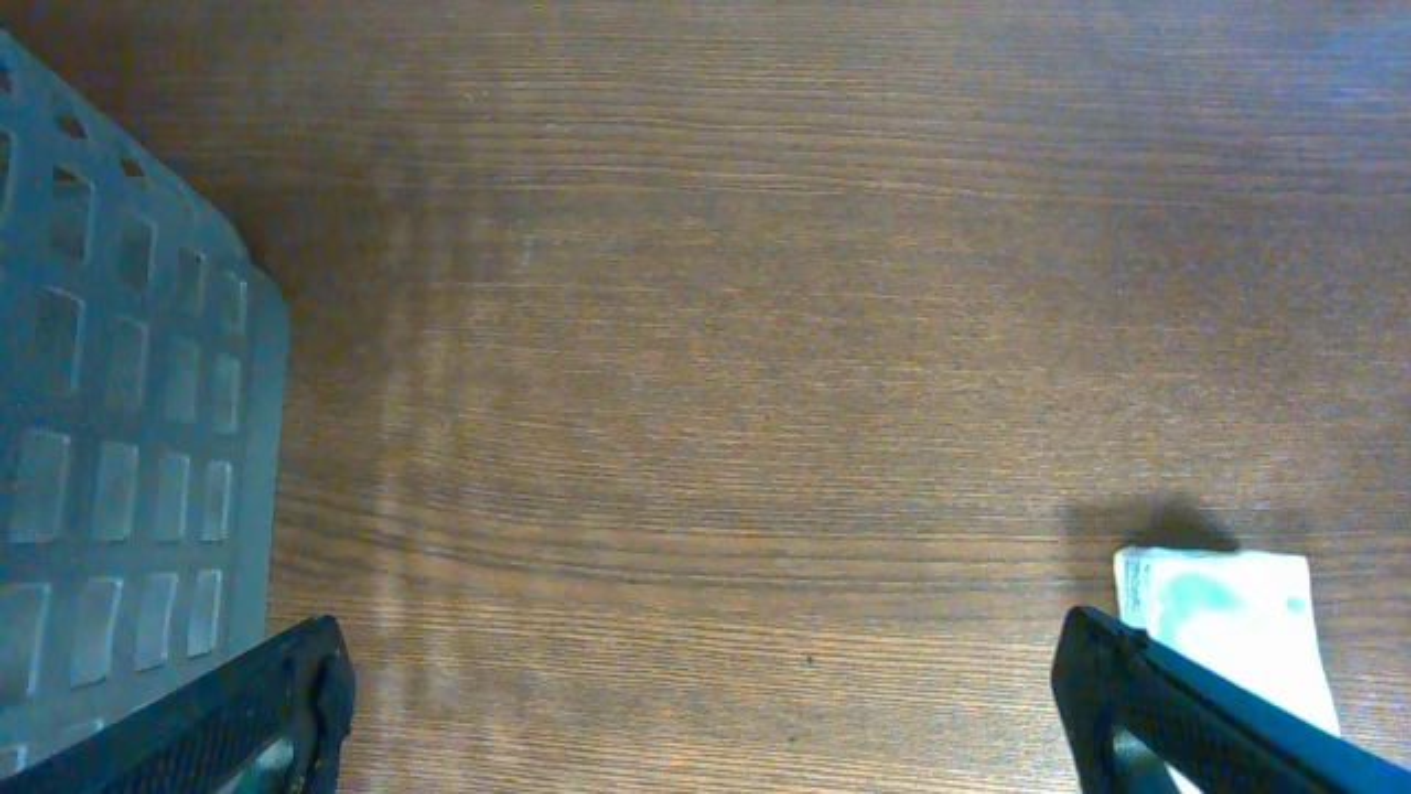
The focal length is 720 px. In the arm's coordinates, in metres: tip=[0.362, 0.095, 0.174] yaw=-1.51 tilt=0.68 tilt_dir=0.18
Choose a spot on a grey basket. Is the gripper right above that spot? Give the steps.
Grey basket: at (144, 318)
Going straight down, the gripper lands at: (747, 591)
Offset right in the picture ≈ -0.180 m
Offset up in the picture ≈ 0.081 m
Picture right, in the arm's axes = (cos(yaw), sin(yaw)) = (cos(-1.51), sin(-1.51)) = (0.061, -0.998)
Picture up, in the arm's axes = (-sin(yaw), cos(yaw)) = (0.998, 0.061)
Move = offset right × picture right + offset up × picture up = -0.180 × (0.061, -0.998) + 0.081 × (0.998, 0.061) = (0.070, 0.185) m
Target = tip + move = (0.362, 0.095) + (0.070, 0.185) = (0.432, 0.280) m
Length of the move = √(0.070² + 0.185²) = 0.198 m
Lined up (within 0.02 m)? 0.198 ≥ 0.02, so no
